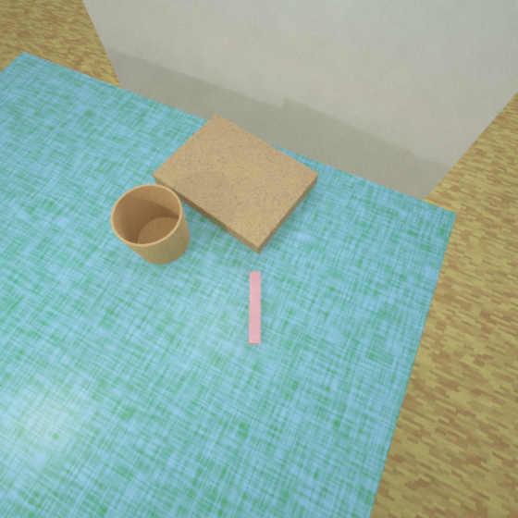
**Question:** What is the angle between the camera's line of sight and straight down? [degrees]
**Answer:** 22°.

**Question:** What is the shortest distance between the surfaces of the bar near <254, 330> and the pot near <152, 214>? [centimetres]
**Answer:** 11.9 cm.

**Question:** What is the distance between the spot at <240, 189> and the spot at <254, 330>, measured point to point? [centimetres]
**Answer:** 25.0 cm.

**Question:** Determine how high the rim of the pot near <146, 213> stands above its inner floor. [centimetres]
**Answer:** 8.8 cm.

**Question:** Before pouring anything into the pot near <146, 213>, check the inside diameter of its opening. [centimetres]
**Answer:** 10.1 cm.

